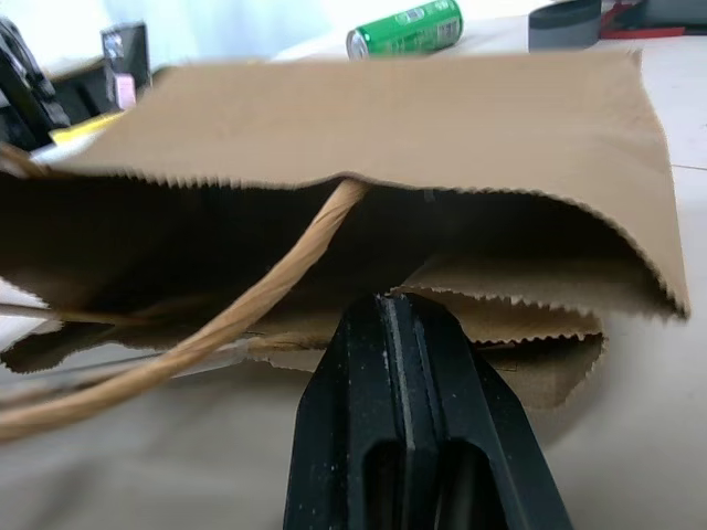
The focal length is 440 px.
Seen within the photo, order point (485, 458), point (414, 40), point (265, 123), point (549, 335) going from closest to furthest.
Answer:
point (485, 458)
point (549, 335)
point (265, 123)
point (414, 40)

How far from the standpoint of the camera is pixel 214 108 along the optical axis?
0.497 ft

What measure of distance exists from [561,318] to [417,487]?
4.4 centimetres

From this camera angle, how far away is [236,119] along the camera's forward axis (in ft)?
0.466

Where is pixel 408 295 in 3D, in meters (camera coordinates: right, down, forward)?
(0.011, 0.005, 0.081)

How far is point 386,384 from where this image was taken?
6.5cm

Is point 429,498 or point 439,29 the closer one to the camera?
point 429,498

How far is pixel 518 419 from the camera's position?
0.063 metres

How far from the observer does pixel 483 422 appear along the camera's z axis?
0.060 m

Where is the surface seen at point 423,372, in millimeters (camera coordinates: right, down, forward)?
(11, 16, 67)

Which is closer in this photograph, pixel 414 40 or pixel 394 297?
pixel 394 297

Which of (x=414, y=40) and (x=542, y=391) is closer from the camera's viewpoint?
(x=542, y=391)

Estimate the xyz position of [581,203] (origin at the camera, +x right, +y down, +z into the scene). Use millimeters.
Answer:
(36, -10, 68)

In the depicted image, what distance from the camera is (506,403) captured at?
2.55 inches

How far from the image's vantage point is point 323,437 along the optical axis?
6.1 centimetres

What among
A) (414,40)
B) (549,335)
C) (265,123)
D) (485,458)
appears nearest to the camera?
(485,458)

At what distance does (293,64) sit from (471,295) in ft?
0.435

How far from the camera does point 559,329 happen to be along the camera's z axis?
8.1 centimetres

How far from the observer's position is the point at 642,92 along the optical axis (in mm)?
136

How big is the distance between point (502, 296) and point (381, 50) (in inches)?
18.32

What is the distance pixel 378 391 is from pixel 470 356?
0.016m

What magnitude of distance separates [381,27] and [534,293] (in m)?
0.485
